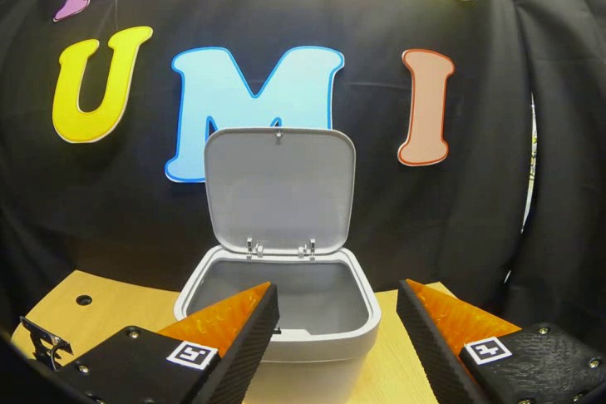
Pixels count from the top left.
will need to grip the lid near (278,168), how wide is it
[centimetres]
20 centimetres
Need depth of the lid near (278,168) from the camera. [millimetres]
Approximately 337 millimetres.
